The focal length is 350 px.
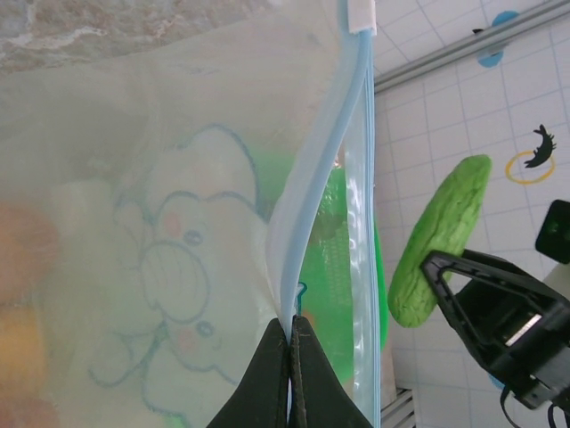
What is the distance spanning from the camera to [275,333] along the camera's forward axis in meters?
0.081

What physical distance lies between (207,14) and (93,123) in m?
0.252

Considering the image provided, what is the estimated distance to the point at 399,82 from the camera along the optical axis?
2.808 feet

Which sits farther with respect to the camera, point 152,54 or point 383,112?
point 383,112

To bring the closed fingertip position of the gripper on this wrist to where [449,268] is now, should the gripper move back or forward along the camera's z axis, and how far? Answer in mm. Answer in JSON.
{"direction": "forward", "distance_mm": 138}

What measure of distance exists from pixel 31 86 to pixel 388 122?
769 millimetres

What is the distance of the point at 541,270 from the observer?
649 mm

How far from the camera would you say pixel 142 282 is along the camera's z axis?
0.292 meters

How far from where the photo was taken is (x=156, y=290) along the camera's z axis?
0.289 m

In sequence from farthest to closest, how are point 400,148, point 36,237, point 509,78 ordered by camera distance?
1. point 400,148
2. point 509,78
3. point 36,237

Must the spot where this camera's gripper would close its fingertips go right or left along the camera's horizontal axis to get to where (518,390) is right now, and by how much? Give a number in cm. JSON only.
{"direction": "right", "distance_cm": 14.3}

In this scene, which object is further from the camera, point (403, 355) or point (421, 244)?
point (403, 355)

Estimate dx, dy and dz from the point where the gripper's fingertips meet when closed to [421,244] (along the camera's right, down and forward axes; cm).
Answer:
(9.4, -1.3, 14.7)

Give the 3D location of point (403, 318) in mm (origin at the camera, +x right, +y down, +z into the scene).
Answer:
(86, 75, 253)

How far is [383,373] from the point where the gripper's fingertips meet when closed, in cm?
68.3

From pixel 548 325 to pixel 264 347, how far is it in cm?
22.5

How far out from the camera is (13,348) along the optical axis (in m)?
0.246

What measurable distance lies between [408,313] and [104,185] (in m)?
0.275

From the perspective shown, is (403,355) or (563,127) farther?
(403,355)

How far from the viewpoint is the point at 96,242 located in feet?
0.965

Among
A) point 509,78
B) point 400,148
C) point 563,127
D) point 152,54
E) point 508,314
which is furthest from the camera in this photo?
point 400,148

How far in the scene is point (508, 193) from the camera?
2.289ft

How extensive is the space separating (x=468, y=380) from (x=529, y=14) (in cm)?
73.8

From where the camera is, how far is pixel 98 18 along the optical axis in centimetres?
35.4

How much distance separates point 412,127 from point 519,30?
0.891 feet

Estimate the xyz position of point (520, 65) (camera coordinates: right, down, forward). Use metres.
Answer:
(0.486, -0.308, 0.709)

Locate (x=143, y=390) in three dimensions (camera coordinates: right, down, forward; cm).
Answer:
(-11.3, 14.0, 27.8)
